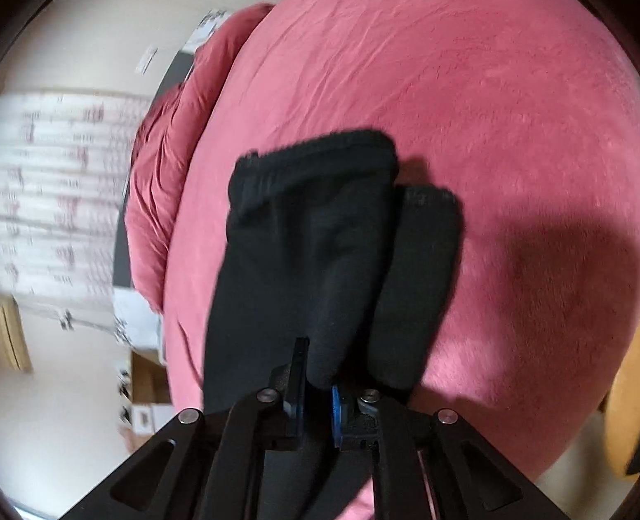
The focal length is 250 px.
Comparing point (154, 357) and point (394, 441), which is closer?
point (394, 441)

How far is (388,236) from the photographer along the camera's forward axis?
0.323 feet

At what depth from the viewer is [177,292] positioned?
1.894ft

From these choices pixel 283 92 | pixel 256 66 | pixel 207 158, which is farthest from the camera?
pixel 207 158

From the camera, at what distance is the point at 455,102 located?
84mm

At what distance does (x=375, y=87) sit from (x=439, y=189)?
0.09 metres

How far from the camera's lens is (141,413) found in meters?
1.24

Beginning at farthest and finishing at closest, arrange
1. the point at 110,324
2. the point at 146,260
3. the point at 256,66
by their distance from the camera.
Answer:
the point at 110,324, the point at 146,260, the point at 256,66

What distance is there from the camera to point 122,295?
1.54 m

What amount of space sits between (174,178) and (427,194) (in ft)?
3.67

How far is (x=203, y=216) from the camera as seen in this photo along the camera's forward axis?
1.377 feet

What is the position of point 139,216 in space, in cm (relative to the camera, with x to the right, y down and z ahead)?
(-85.6, -22.5, 97.0)

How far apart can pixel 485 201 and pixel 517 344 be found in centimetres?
4.8

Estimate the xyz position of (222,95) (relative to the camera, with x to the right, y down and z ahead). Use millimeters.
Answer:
(-341, -591, 713)

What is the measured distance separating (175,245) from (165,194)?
1.090ft

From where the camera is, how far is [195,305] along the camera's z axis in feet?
1.22

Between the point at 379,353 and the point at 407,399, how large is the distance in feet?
0.07

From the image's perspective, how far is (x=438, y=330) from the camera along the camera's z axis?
80 millimetres

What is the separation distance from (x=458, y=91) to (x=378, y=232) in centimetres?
7.8

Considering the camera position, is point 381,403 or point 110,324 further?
point 110,324

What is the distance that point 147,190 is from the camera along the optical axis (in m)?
0.95

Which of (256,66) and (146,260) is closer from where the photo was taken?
(256,66)

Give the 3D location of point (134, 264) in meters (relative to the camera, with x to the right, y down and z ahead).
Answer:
(-0.907, 0.005, 0.997)
